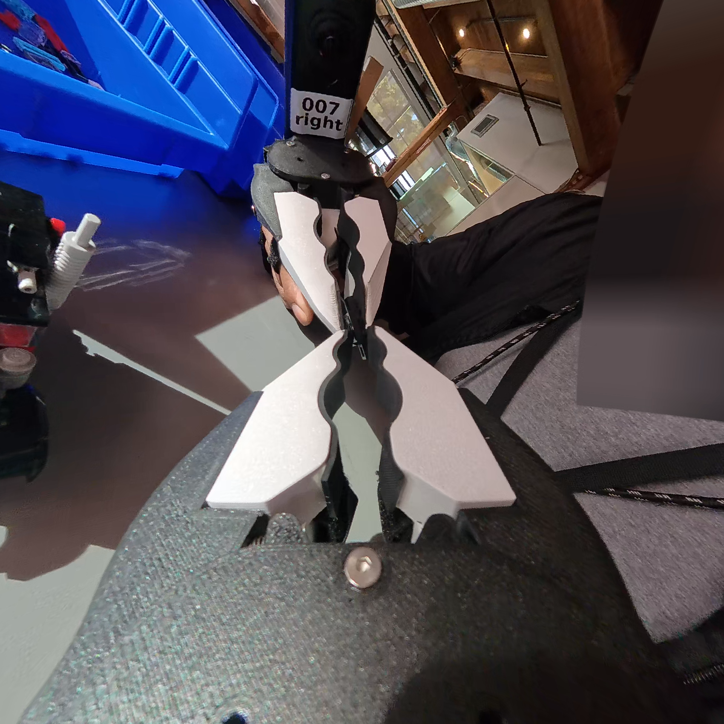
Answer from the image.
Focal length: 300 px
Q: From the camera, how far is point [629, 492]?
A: Approximately 18.9cm.
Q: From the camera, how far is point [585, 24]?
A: Approximately 279.9cm.
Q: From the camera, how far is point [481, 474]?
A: Approximately 6.9cm.
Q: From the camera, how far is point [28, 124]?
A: Approximately 13.3cm.
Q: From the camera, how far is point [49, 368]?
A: Approximately 11.6cm.
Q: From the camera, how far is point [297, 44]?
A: Approximately 16.3cm.
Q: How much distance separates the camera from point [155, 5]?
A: Approximately 21.6cm.
